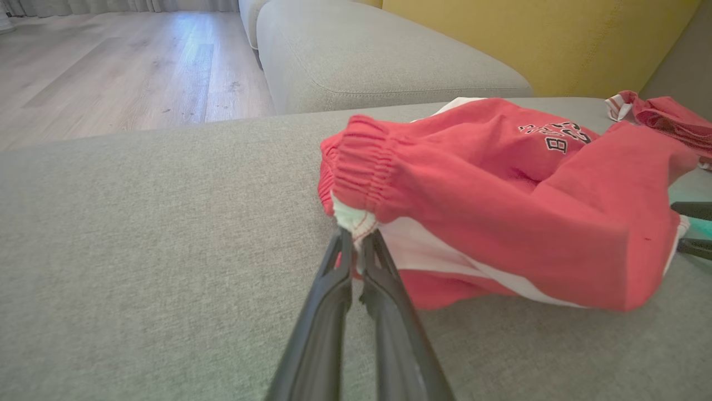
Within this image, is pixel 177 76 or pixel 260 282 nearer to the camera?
pixel 260 282

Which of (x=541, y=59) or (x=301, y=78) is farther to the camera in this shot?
(x=541, y=59)

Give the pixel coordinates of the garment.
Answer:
[500,189]

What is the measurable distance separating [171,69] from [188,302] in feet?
5.709

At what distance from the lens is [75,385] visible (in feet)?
0.340

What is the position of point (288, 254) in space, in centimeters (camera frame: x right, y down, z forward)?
(-3.9, 2.4, 15.6)

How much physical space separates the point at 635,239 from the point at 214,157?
29.8 cm

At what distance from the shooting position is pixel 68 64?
137.5 centimetres

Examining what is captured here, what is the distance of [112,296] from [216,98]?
50.50 inches

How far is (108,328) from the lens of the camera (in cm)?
12.1

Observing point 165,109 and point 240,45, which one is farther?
point 240,45

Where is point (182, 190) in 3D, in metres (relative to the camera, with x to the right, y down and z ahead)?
(-0.124, -0.016, 0.192)

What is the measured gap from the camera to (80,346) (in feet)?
0.375

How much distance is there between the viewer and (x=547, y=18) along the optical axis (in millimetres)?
629

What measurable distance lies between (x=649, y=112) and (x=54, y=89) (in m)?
1.950

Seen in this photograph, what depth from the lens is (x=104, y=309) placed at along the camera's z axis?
0.415 feet

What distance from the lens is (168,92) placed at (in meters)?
1.196

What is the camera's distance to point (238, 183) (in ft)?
0.658
